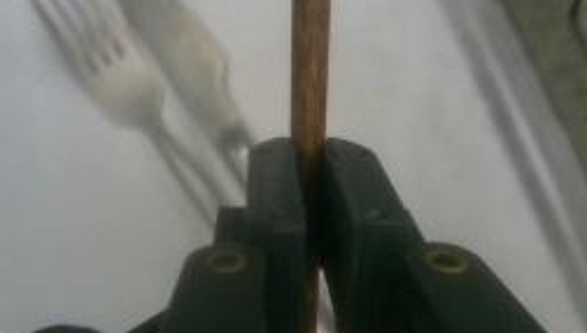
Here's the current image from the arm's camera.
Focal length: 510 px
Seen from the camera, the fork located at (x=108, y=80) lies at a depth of 18.3 cm.
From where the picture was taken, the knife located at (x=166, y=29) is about 19.0 cm away.
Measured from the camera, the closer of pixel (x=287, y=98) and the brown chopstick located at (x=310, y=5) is the brown chopstick located at (x=310, y=5).
